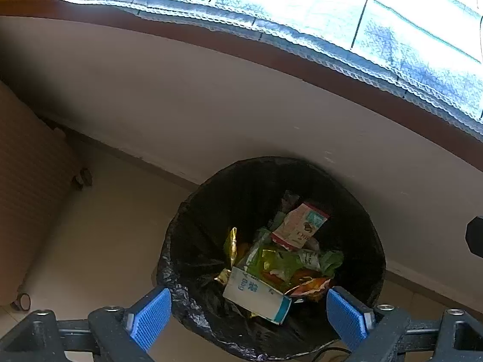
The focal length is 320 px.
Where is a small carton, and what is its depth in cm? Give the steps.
Pixel: (258, 294)
Edges: (228, 281), (286, 314)
Apparent size = sqrt((286 - 228)^2 + (314 - 281)^2) = 67 px
True size ≈ 11.9 cm
Distance = focal length * true size / apparent size = 320 * 11.9 / 67 = 56.8 cm
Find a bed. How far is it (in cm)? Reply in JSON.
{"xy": [381, 23], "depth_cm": 19.1}
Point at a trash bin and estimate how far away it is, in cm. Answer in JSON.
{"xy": [275, 258], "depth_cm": 56.9}
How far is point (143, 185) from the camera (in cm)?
83.9
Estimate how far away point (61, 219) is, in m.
0.816
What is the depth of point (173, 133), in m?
0.573
